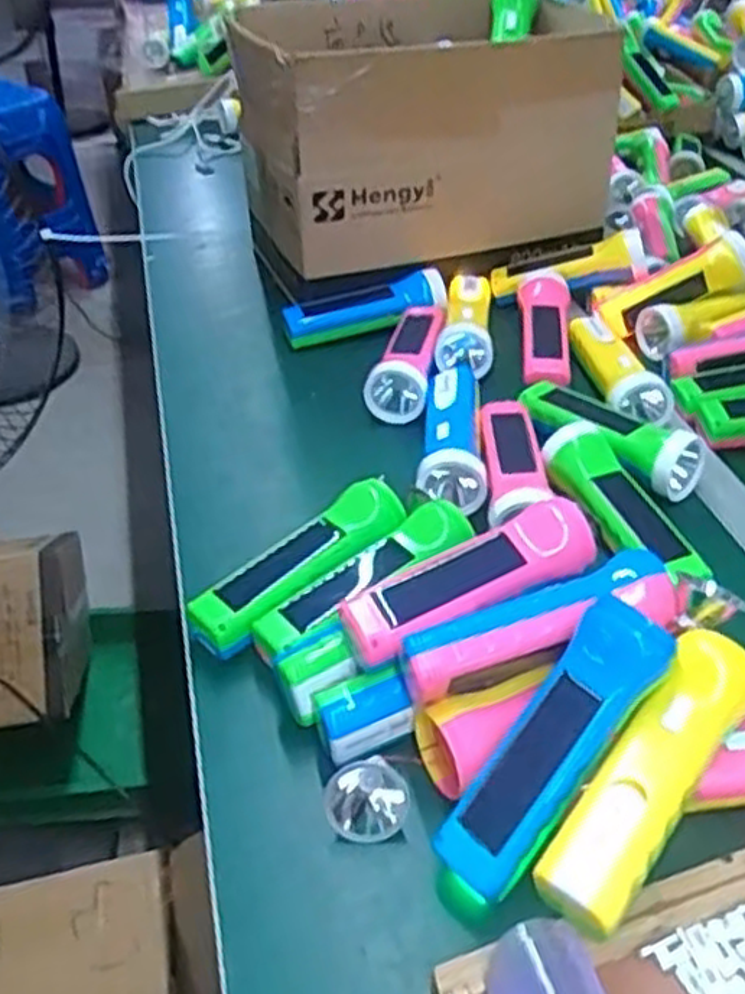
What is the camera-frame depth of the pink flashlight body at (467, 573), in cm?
54.8
